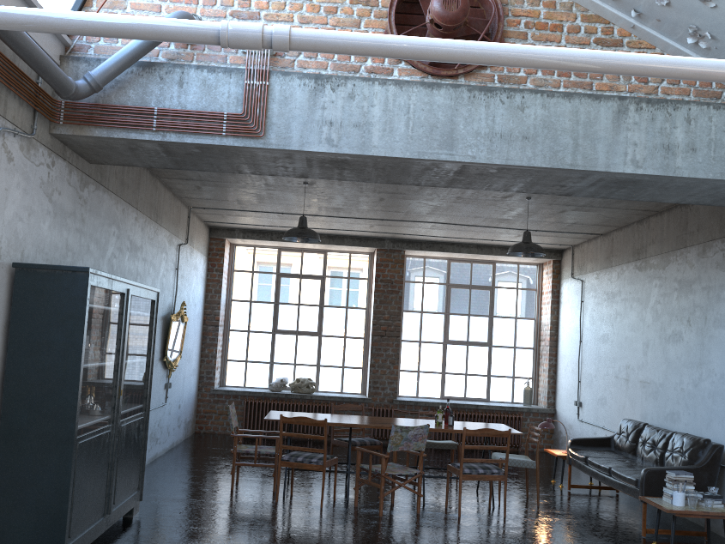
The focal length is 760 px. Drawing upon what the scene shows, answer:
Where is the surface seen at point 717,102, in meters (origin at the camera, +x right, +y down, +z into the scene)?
(3.10, -1.48, 6.66)

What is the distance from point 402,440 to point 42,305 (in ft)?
13.8

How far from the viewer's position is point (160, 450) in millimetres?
11373

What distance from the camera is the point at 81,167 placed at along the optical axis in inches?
280

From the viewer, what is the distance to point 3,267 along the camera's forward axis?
556cm

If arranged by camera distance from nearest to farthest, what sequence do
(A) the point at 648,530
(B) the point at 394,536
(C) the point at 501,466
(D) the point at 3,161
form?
1. (D) the point at 3,161
2. (B) the point at 394,536
3. (A) the point at 648,530
4. (C) the point at 501,466

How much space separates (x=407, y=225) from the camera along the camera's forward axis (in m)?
12.9

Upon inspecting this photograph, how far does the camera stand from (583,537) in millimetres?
7821

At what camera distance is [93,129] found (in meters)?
6.29

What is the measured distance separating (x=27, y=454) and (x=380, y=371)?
944cm

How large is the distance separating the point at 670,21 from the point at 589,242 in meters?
7.30

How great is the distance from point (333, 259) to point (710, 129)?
9.67 m

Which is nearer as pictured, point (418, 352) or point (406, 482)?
point (406, 482)

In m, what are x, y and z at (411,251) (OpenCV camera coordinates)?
(0.96, -0.39, 14.92)

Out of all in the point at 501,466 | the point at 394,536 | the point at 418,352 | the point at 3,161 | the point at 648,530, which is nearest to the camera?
the point at 3,161

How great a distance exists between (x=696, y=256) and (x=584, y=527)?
3550 millimetres

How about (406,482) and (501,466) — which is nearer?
(406,482)

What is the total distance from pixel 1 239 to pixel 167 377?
6.32 meters

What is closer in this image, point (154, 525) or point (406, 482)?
point (154, 525)

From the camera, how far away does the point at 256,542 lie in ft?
22.5

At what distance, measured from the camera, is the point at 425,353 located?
15367 millimetres

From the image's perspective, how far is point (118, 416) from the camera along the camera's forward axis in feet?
22.0

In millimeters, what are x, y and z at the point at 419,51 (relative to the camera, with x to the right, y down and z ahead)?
(239, -916, 3176)
